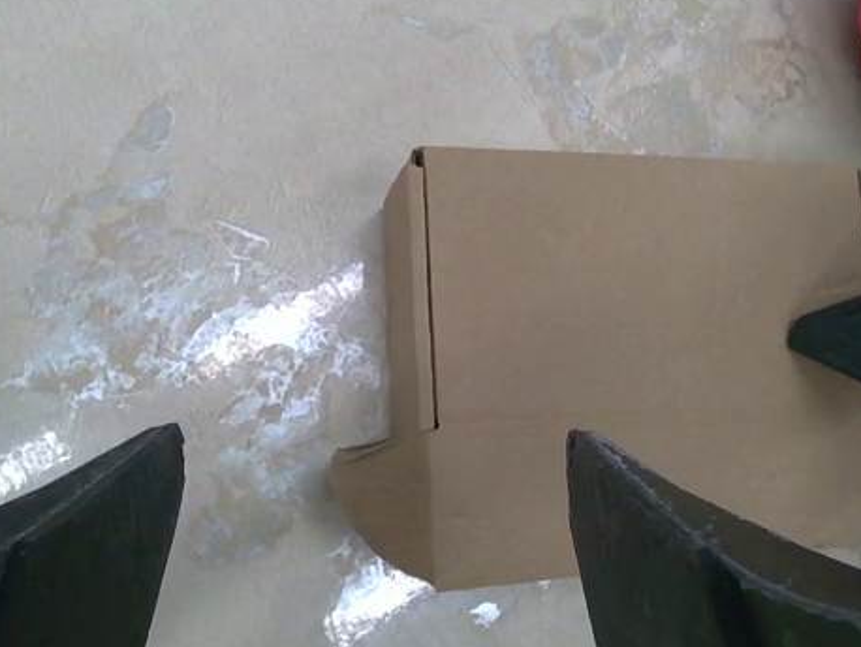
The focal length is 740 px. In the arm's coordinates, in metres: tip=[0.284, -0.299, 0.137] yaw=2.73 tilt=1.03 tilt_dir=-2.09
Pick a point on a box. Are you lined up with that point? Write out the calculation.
Box: at (615, 298)
Where the gripper would land if it went straight down: (326, 449)
Offset right in the image ≈ 0.092 m
Offset up in the image ≈ 0.050 m
Image right, in the arm's axes = (cos(yaw), sin(yaw)) = (cos(2.73), sin(2.73)) = (-0.916, 0.400)
Image up, in the arm's axes = (-sin(yaw), cos(yaw)) = (-0.400, -0.916)
Move = offset right · image right + offset up · image up = 0.092 · (-0.916, 0.400) + 0.050 · (-0.400, -0.916) = (-0.104, -0.009) m
New position = tip + move = (0.284, -0.299) + (-0.104, -0.009) = (0.180, -0.308) m
Length of the move = √((-0.104)² + (-0.009)²) = 0.104 m
Lined up (within 0.02 m)? 0.104 ≥ 0.02, so no
